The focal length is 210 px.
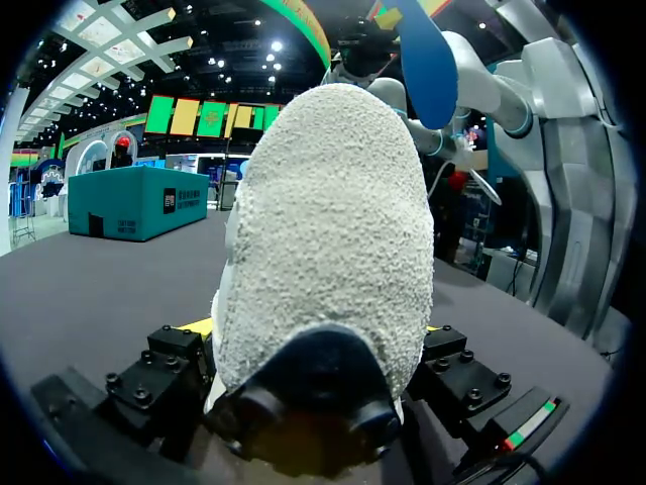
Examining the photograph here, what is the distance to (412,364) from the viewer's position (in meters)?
0.050

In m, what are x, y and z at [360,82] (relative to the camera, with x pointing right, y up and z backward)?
(0.087, 0.310, -0.324)

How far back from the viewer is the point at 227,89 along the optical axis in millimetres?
4175

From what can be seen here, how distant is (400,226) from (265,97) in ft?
19.651

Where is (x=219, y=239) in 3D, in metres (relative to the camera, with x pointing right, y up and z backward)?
(-0.188, 0.004, -0.387)

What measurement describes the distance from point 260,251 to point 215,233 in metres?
0.434

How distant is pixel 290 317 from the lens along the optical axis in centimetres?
4.7

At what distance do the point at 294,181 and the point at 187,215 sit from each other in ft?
1.799

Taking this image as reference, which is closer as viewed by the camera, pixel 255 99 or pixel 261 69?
pixel 261 69

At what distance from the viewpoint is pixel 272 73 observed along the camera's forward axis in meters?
4.018

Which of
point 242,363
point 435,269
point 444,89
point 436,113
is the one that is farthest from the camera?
point 435,269

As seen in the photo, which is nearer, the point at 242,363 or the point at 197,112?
the point at 242,363

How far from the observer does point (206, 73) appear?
11.580ft

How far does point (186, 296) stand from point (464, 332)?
0.261m

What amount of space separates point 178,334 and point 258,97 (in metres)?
5.991

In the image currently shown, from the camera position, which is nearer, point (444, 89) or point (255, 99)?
point (444, 89)

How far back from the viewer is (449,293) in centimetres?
24.0

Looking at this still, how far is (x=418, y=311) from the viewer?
52mm

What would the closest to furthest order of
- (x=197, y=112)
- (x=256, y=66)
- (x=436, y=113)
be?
(x=436, y=113) → (x=256, y=66) → (x=197, y=112)

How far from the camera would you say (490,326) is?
0.153 metres

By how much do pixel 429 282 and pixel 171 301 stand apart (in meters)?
0.195

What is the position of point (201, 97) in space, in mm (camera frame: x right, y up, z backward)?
(-3000, 3774, -4036)

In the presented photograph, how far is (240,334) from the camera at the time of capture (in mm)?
48
